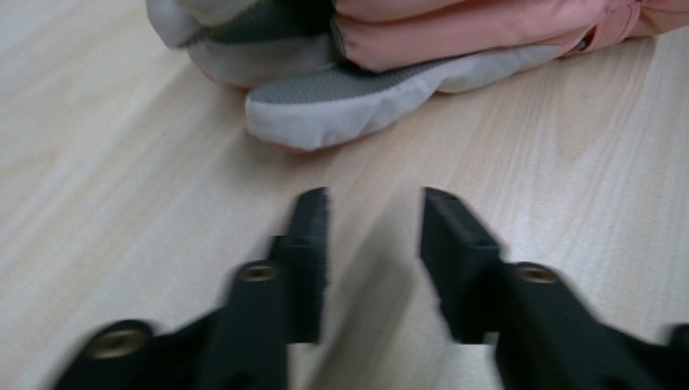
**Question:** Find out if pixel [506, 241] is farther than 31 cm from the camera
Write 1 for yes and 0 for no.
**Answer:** 0

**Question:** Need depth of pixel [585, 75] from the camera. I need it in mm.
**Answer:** That's 161 mm.

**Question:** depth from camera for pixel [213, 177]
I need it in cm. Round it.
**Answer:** About 13 cm from the camera.

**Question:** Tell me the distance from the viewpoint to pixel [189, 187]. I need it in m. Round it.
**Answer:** Around 0.13 m.

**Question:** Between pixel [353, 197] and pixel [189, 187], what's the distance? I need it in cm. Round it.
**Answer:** Roughly 6 cm.

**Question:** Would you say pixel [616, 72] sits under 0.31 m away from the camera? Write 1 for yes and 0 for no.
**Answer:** 1

